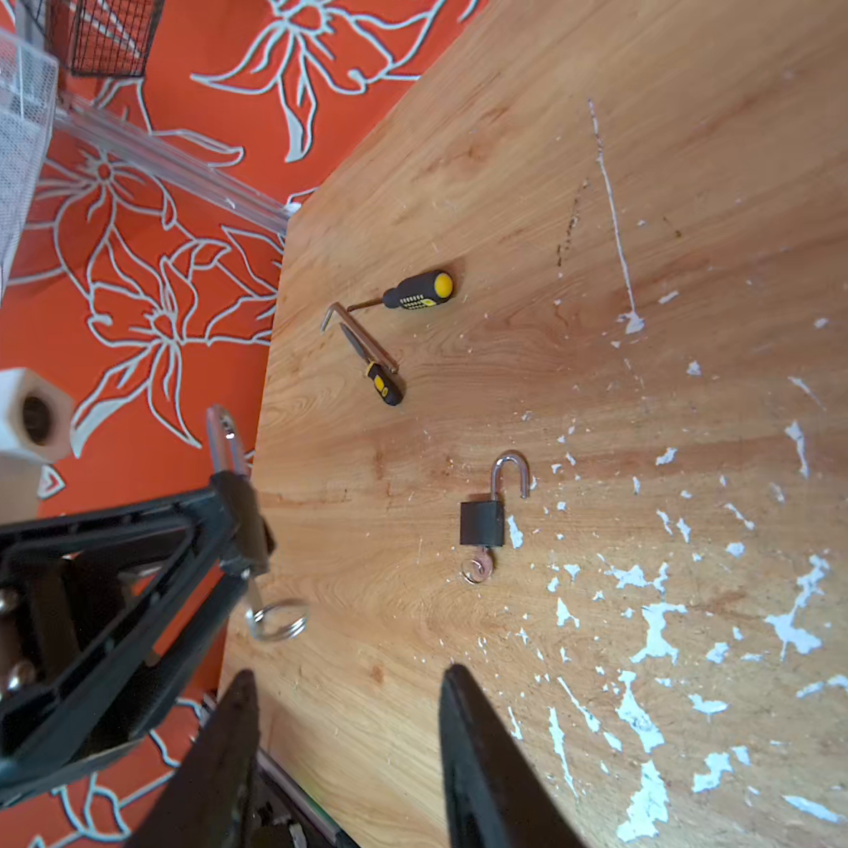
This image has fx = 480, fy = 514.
Determine the left-right offset of the small screwdriver at pixel 427,288 from the fingertips. Answer in centimetres. A rough figure will do.
Right 7 centimeters.

What distance along the pointing axis separates the jaws from the small screwdriver at pixel 427,288? Answer in centimetres. A rough figure will do.
35 centimeters.

